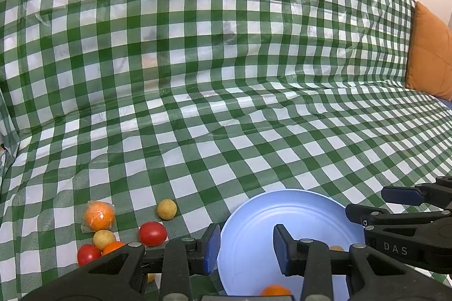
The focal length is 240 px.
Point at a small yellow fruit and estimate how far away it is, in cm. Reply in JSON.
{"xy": [167, 208], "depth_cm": 29.4}
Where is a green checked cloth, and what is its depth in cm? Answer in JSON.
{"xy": [208, 82], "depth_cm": 53.5}
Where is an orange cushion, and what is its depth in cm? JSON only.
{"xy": [433, 53], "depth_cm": 78.7}
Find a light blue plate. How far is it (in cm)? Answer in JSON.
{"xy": [248, 264], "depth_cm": 26.2}
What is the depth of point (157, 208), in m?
0.296
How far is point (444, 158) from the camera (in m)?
0.519
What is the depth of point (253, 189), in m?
0.351
